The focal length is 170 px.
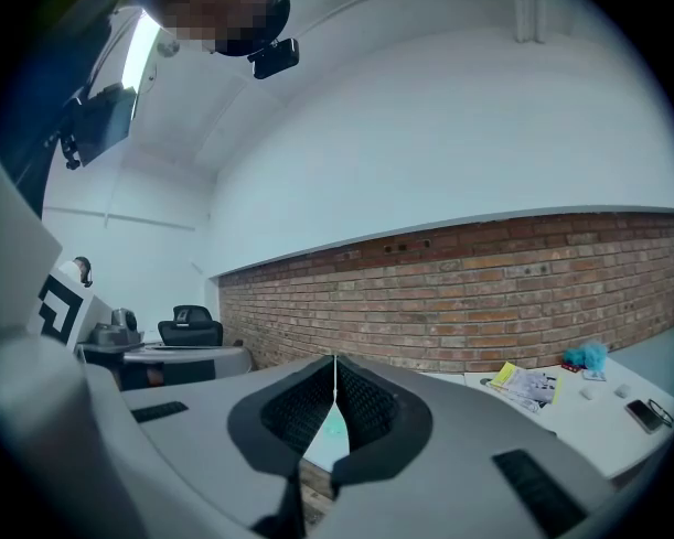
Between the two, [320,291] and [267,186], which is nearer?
[320,291]

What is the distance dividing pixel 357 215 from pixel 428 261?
406mm

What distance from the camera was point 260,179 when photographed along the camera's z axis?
1.359 meters

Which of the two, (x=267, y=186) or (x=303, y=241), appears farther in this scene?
(x=267, y=186)

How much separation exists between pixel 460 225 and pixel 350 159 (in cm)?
67.0

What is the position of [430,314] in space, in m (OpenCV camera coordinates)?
(0.439, 0.208, 0.702)

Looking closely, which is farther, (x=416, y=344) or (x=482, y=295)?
(x=416, y=344)

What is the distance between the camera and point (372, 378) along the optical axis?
77 mm

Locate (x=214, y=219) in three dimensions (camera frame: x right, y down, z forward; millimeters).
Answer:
(-1714, -716, 1997)

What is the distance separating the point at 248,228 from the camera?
1377mm

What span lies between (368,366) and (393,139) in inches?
39.24

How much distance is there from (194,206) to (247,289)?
170.0 centimetres

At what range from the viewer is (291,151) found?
1.146 meters

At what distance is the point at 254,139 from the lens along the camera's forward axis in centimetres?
160.0

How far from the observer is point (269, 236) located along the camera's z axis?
3.875ft

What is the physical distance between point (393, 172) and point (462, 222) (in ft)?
1.261

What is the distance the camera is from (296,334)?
3.813 feet

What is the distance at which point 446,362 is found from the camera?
63.2 cm

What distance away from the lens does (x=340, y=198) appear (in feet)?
2.824

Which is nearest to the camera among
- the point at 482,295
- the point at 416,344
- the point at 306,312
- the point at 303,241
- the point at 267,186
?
the point at 482,295

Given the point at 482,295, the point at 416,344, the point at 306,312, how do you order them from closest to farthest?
the point at 482,295
the point at 416,344
the point at 306,312

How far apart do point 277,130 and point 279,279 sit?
4.769 feet

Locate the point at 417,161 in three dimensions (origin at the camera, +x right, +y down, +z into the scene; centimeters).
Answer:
(36.5, -49.6, 64.8)
